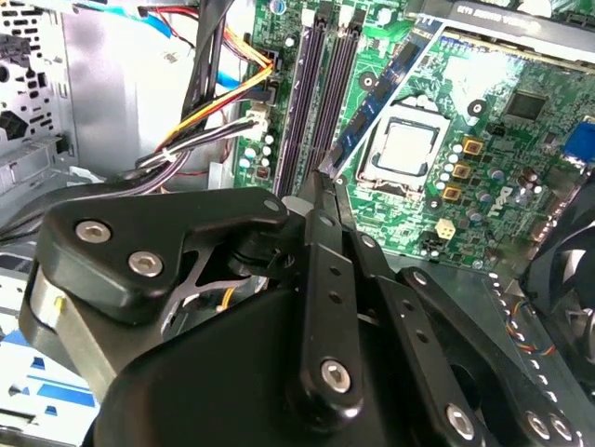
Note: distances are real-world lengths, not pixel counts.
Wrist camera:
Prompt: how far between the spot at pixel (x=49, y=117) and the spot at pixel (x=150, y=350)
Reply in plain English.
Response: Between the spot at pixel (x=49, y=117) and the spot at pixel (x=150, y=350), the distance is 29.7 cm.

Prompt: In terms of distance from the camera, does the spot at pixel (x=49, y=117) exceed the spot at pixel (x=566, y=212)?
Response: Yes.

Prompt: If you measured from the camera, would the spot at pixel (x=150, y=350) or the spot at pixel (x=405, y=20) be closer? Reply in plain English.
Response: Comparing how far the spot at pixel (x=150, y=350) and the spot at pixel (x=405, y=20) are from the camera, the nearer is the spot at pixel (x=150, y=350).

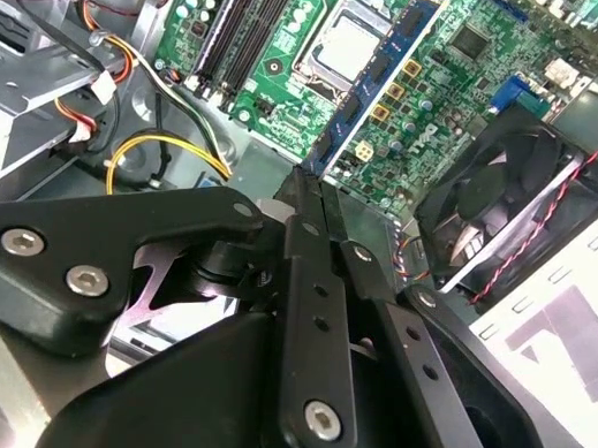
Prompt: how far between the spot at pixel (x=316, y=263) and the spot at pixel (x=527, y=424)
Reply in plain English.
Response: Between the spot at pixel (x=316, y=263) and the spot at pixel (x=527, y=424), the distance is 5.1 cm.

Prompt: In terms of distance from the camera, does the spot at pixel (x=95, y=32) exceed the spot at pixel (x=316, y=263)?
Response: Yes.

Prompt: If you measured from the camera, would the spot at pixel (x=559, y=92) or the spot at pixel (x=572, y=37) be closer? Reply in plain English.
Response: Comparing how far the spot at pixel (x=559, y=92) and the spot at pixel (x=572, y=37) are from the camera, the nearer is the spot at pixel (x=572, y=37).

